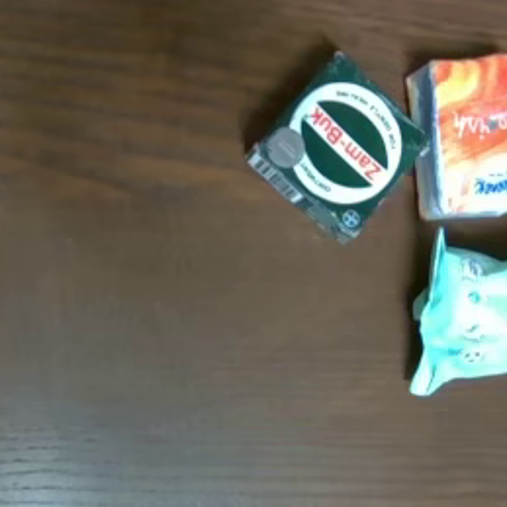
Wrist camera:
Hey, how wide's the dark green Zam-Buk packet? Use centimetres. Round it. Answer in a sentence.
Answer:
The real-world width of the dark green Zam-Buk packet is close to 6 centimeters.
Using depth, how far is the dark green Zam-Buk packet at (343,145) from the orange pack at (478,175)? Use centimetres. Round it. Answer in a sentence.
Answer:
The dark green Zam-Buk packet at (343,145) and the orange pack at (478,175) sit about 7 centimeters from each other.
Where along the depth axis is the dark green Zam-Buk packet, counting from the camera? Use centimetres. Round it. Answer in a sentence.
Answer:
The camera sees the dark green Zam-Buk packet at a depth of 30 centimeters.
